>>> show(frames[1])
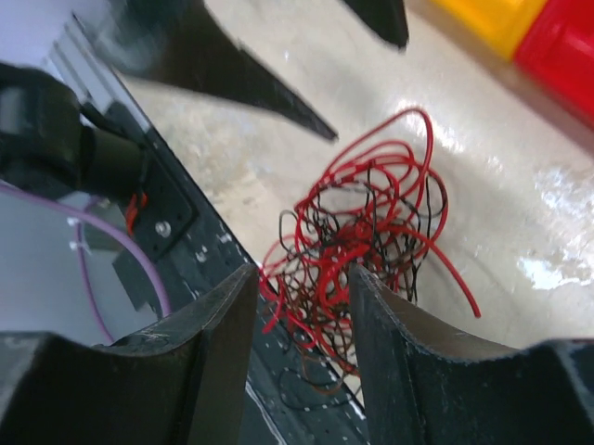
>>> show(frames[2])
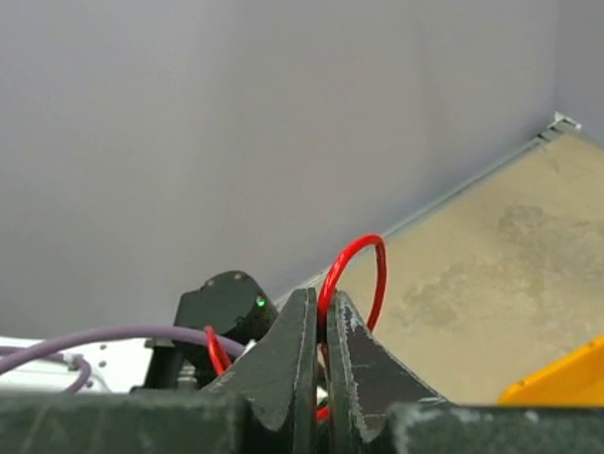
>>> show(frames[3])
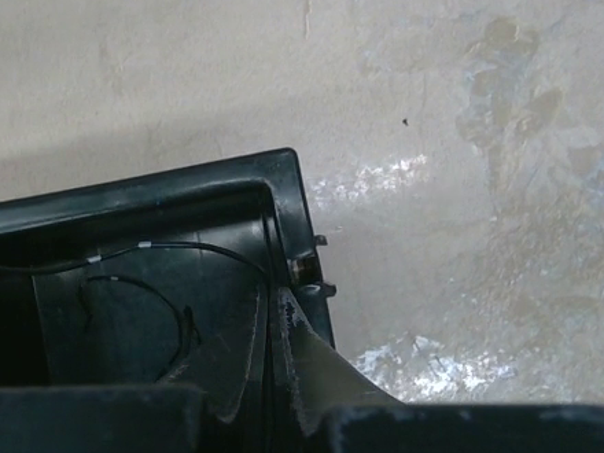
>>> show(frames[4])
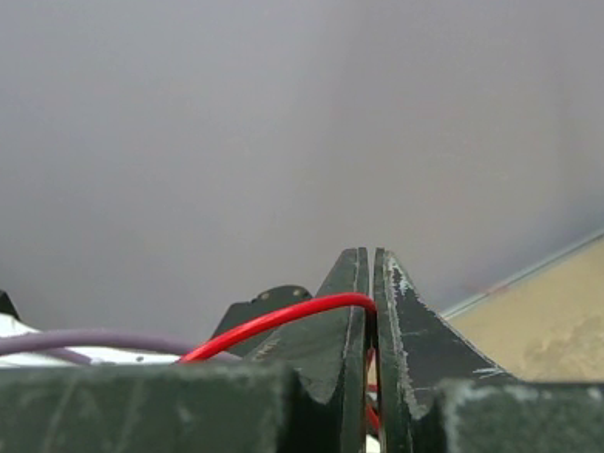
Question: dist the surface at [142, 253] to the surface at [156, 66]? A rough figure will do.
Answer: 217mm

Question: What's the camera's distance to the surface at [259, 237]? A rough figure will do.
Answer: 751mm

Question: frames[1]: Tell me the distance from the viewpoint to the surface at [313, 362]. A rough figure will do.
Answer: 265mm

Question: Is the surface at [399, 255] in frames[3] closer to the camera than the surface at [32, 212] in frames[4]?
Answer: yes

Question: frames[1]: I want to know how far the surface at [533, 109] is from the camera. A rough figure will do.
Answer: 221mm

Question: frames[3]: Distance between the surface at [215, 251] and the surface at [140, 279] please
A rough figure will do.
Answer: 32mm

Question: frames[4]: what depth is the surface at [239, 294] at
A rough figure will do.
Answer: 785mm

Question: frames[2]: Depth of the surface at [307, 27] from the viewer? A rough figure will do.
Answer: 710mm

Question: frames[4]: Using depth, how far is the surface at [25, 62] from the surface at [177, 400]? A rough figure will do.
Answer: 648mm

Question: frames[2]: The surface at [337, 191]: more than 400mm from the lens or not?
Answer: yes

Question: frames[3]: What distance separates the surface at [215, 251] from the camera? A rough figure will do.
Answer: 219mm

